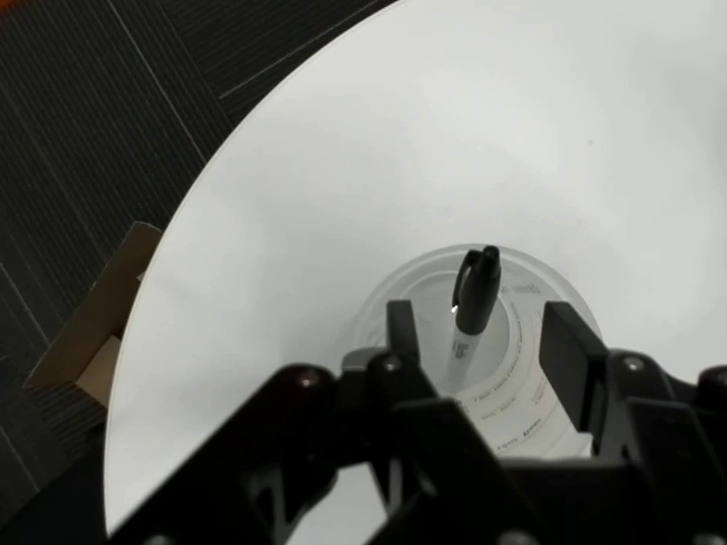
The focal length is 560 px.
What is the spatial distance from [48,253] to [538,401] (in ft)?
3.410

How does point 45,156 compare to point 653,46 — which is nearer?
point 653,46

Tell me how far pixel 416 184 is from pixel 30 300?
101.4cm

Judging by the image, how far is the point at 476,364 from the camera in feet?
0.928

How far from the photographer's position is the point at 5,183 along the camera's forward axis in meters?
1.058

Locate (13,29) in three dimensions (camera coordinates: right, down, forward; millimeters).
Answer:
(-644, -447, 1040)

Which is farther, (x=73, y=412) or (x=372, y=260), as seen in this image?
(x=73, y=412)

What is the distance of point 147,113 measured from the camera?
1032mm

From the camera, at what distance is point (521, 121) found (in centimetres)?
29.8

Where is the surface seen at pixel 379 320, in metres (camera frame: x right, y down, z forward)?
(0.008, 0.024, 0.280)

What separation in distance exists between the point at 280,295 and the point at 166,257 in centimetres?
6.8

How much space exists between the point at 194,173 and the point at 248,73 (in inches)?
8.17

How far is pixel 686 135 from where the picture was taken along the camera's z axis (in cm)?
29.1

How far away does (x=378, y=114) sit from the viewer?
0.305m

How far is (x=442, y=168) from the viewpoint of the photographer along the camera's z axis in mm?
303

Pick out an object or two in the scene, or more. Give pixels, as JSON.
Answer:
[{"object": "black cap", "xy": [479, 291]}]

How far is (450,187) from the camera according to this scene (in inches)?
11.95

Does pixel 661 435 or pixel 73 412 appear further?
pixel 73 412
